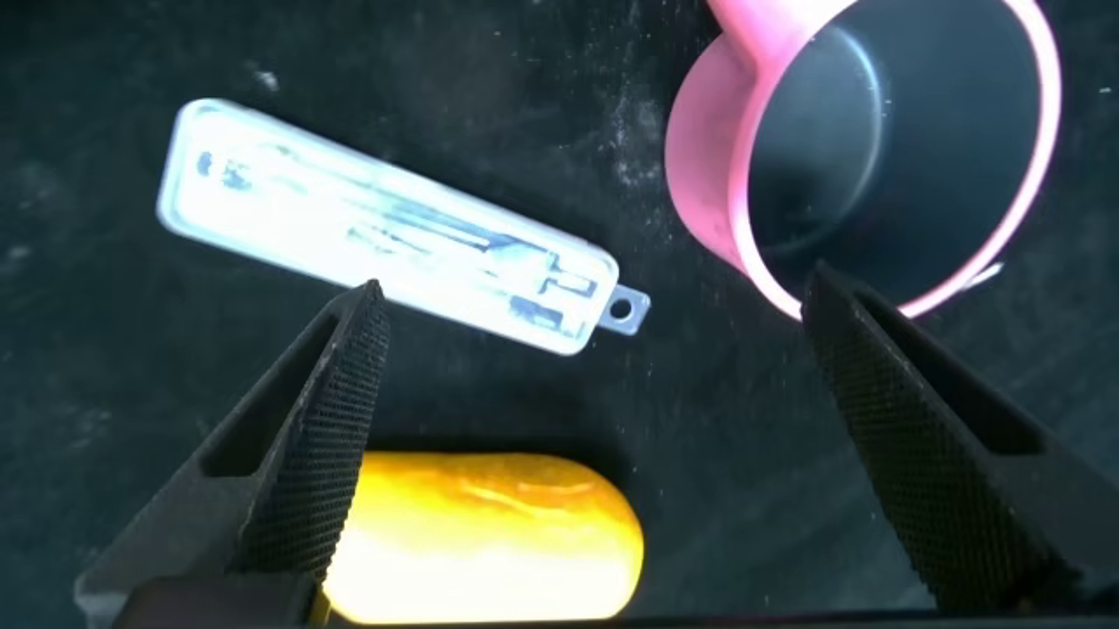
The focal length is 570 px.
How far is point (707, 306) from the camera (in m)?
0.202
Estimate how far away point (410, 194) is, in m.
0.156
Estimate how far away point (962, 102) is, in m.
0.156
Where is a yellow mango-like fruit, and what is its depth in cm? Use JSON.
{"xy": [483, 535], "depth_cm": 17.2}
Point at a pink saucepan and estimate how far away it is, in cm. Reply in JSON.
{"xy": [873, 142], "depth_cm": 19.0}
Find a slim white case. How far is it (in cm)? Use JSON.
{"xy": [383, 228], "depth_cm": 15.8}
